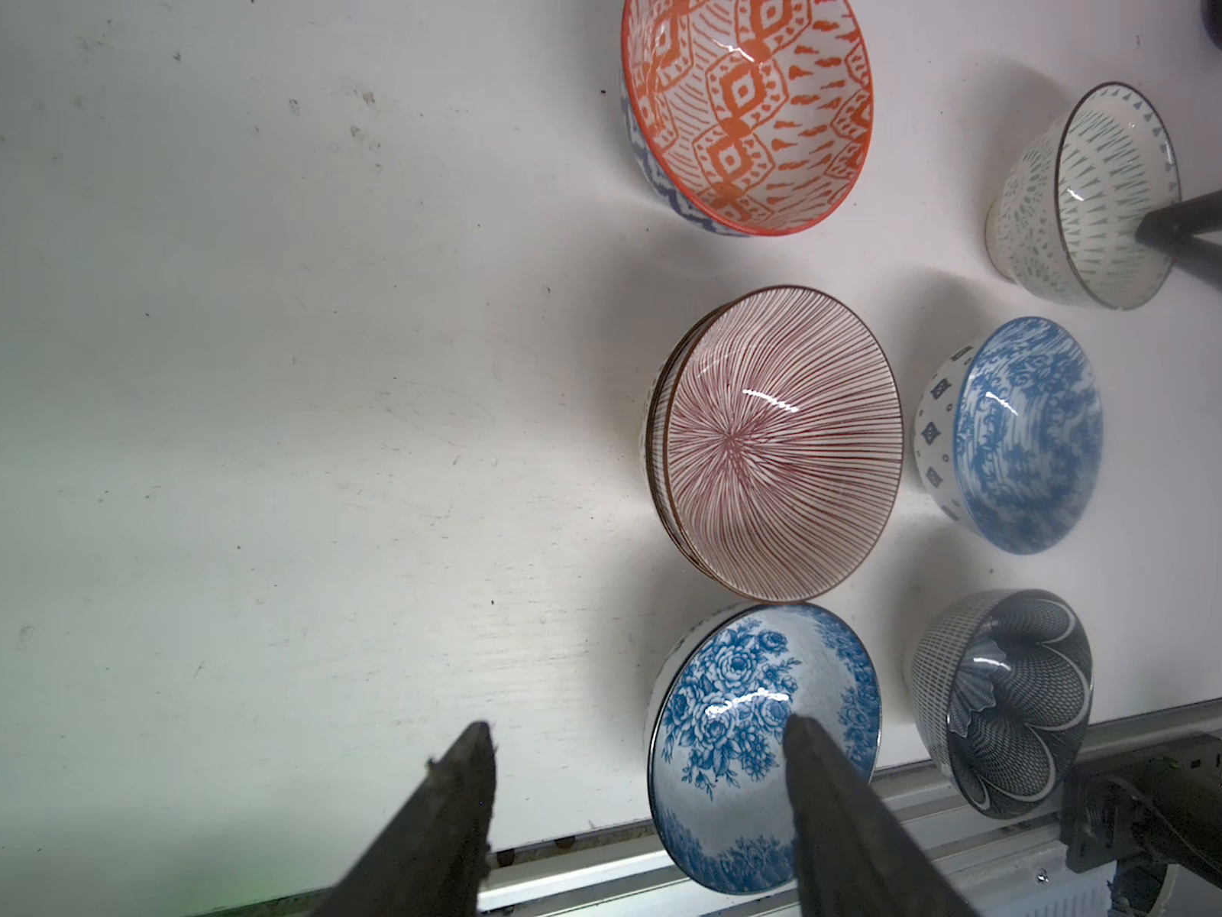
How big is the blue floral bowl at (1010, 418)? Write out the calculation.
Actual span: about 12.0 cm
Opposite edges: (960, 522), (1073, 338)
Span in the image = sqrt((1073 - 960)^2 + (522 - 338)^2) = 216 px
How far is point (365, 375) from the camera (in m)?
0.21
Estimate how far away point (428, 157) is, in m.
0.22
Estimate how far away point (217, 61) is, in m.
0.19
